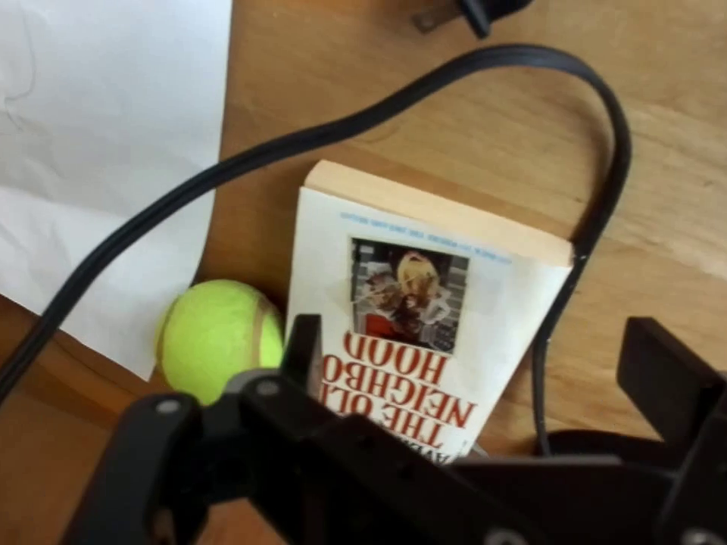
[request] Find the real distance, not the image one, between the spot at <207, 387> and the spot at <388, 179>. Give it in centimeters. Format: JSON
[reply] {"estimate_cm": 12.5}
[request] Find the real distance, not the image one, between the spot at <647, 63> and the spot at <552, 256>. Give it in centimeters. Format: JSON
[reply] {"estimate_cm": 7.0}
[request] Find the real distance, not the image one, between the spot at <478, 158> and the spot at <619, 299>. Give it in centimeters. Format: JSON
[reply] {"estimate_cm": 8.2}
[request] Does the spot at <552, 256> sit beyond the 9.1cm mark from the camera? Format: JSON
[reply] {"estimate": true}
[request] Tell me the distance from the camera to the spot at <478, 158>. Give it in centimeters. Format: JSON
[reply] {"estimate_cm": 20.2}
